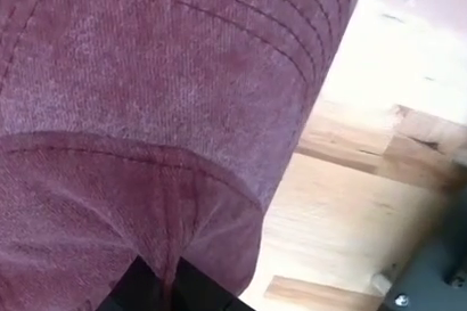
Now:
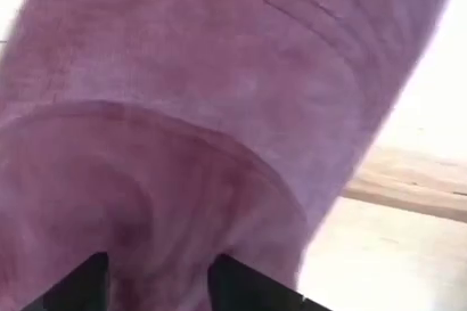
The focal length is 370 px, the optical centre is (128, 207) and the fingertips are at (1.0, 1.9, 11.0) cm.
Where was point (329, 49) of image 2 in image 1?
[264, 45]
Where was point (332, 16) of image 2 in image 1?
[262, 13]
